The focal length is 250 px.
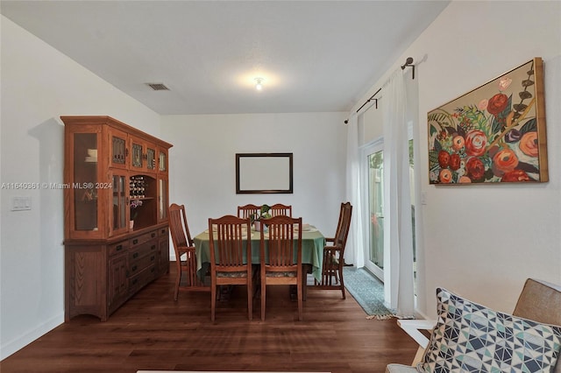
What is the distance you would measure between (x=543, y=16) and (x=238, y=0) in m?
1.84

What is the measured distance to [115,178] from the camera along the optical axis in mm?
2715

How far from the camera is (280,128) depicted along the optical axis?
4.75 metres

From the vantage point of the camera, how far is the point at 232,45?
2484 millimetres

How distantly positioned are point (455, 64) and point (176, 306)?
349cm

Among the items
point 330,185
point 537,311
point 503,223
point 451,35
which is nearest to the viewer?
point 537,311

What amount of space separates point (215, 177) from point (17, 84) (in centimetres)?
290

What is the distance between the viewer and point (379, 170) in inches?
150

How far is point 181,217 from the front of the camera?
3.36m

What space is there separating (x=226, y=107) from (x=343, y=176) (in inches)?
95.9

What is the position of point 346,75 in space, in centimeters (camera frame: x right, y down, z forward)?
(84, -140, 322)

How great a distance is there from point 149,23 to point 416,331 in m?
3.06

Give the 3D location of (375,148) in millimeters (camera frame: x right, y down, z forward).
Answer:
(1431, -574, 3830)

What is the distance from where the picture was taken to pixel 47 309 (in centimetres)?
237

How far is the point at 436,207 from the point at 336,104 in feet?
8.84

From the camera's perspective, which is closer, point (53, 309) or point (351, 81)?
point (53, 309)

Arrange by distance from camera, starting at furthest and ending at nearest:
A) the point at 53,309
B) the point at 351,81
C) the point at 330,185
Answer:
the point at 330,185, the point at 351,81, the point at 53,309

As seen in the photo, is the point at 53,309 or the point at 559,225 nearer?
the point at 559,225

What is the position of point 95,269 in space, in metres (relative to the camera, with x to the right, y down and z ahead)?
(-1.84, 0.82, 2.53)

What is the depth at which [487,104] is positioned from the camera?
162 centimetres

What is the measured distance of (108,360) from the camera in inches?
77.2

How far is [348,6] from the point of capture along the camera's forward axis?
1957 mm

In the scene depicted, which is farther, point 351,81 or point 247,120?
point 247,120
